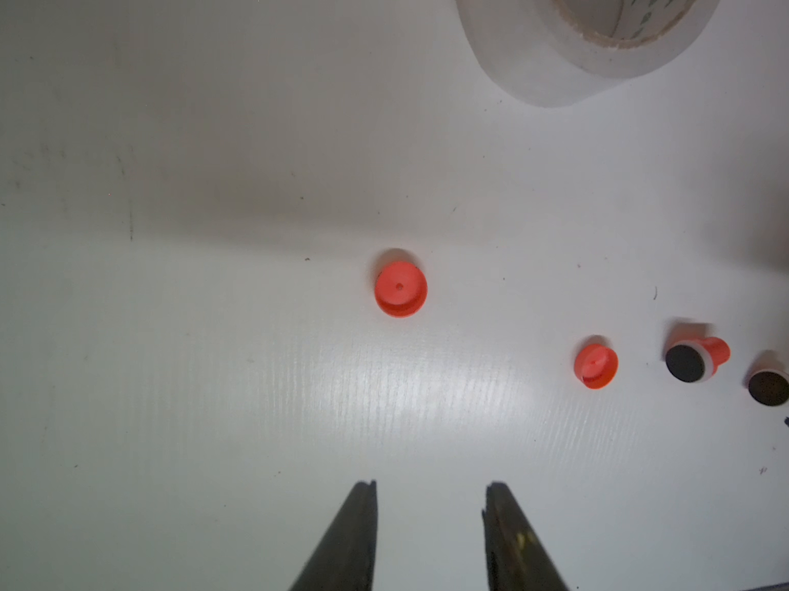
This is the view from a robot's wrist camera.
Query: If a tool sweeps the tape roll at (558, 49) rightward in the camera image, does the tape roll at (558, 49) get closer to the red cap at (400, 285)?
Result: no
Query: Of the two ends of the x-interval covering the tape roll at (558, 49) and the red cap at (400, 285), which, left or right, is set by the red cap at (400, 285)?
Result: left
